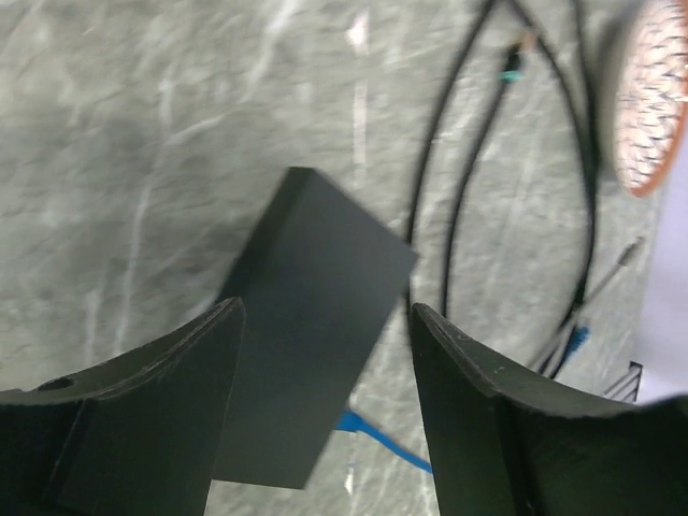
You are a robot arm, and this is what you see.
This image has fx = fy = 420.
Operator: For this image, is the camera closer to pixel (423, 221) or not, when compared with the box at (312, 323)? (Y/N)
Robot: N
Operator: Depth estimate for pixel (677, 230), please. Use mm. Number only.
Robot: 647
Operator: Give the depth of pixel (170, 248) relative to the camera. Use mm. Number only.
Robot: 195
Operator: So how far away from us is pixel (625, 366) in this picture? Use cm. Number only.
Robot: 68.3
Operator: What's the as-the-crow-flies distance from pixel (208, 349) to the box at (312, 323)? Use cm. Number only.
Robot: 11.3
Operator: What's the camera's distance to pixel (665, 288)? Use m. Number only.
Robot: 0.675
